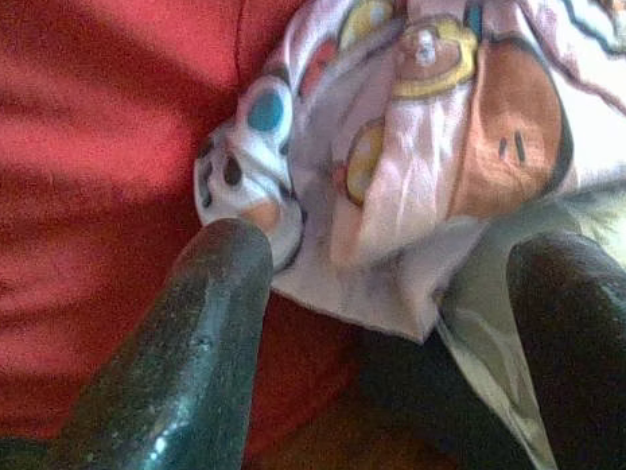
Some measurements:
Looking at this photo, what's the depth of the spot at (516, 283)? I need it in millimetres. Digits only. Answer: 101
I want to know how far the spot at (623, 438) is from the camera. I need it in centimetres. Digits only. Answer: 6.3
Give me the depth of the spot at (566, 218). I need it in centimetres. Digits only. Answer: 33.8
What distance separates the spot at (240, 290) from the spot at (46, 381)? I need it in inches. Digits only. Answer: 14.4
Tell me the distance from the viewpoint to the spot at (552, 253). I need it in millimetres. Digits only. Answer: 90
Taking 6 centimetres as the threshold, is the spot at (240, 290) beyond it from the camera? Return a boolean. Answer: True
